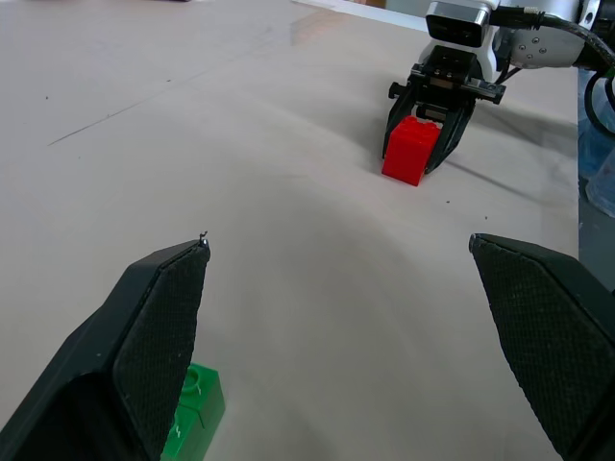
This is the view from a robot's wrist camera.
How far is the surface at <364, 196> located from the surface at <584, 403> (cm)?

Close to 23.9 centimeters.

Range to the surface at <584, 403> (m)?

Somewhere near 0.061 meters.

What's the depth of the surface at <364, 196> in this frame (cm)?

The camera is 29.3 centimeters from the surface at <364, 196>.

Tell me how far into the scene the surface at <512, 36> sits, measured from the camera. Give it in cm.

Roughly 30.6 centimeters.

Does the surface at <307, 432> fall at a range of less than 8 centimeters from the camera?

no

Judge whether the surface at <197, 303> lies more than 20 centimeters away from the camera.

no

